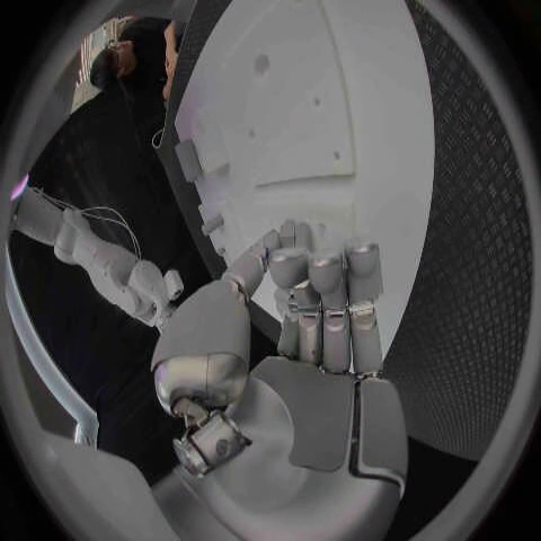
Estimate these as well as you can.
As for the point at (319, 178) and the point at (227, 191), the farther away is the point at (227, 191).
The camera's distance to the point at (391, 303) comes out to 0.111 m.
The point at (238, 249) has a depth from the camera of 0.262 m.
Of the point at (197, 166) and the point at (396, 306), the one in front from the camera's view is the point at (396, 306).
